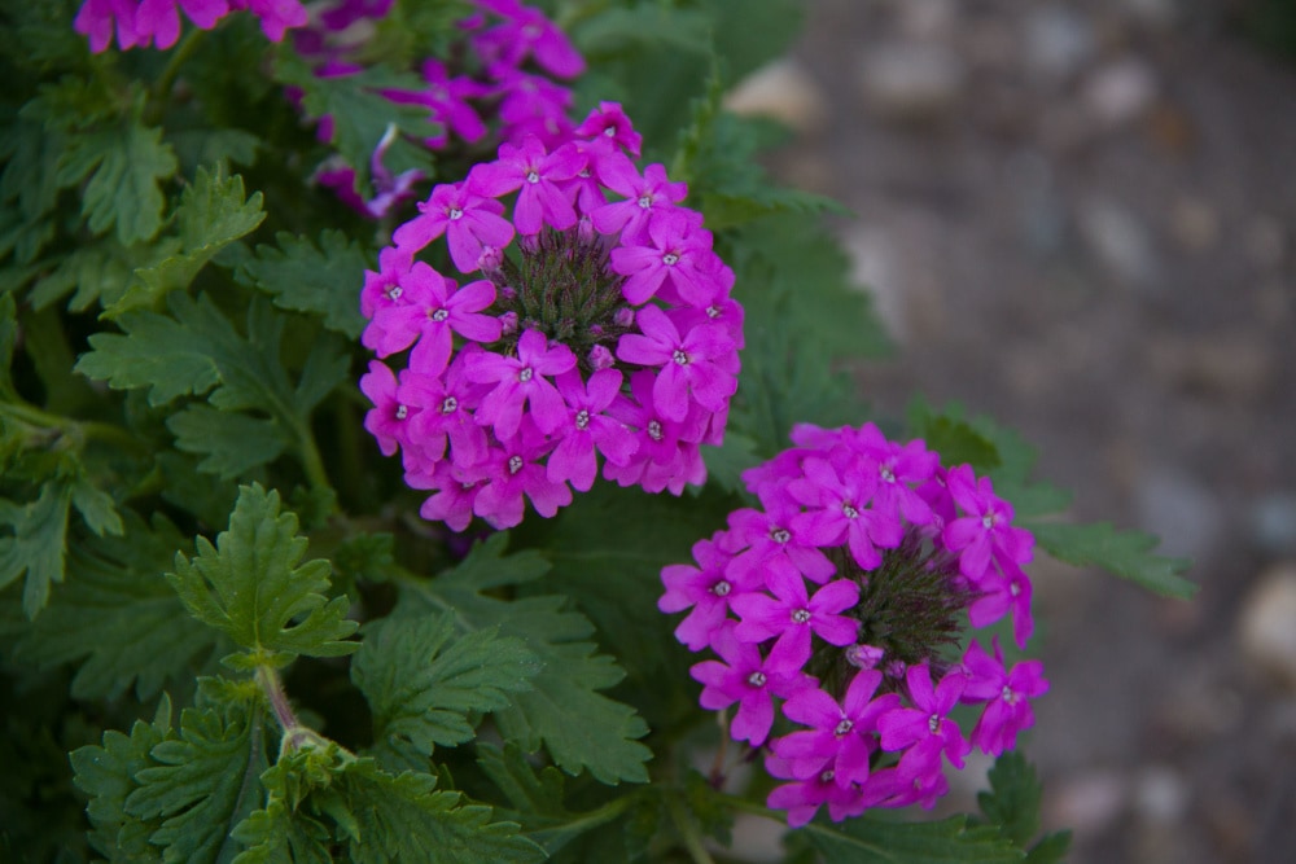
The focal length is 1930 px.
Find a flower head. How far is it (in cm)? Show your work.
Position in the image: (861, 621)
Edges: (841, 430), (876, 803)
Apparent size = sqrt((876 - 841)^2 + (803 - 430)^2) = 375 px
Real size ≈ 5.5 cm
Distance from the camera = focal length * real size / apparent size = 1930 * 5.5 / 375 = 28.3 cm
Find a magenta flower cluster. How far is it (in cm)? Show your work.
Position in the image: (551, 329)
Edges: (423, 512), (664, 170)
Apparent size = sqrt((664 - 423)^2 + (512 - 170)^2) = 418 px
Real size ≈ 6.0 cm
Distance from the camera = focal length * real size / apparent size = 1930 * 6.0 / 418 = 27.7 cm
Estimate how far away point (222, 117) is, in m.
0.328
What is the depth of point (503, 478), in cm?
27.4
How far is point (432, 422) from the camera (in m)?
0.271
